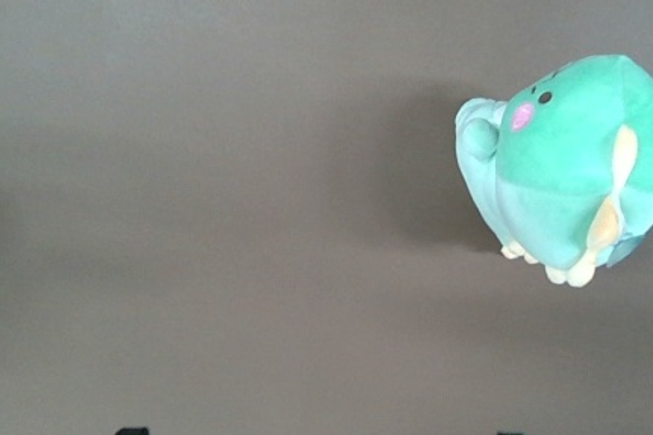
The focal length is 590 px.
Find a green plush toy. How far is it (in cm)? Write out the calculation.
Location: (570, 162)
Edges: (544, 78), (613, 264)
Apparent size = √((613 - 544)² + (264 - 78)²) = 198 px
Real size ≈ 11.2 cm
Distance from the camera = focal length · real size / apparent size = 590 · 11.2 / 198 = 33.4 cm
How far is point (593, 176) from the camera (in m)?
0.309
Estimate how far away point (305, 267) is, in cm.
51.2
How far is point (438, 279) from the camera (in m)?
0.514
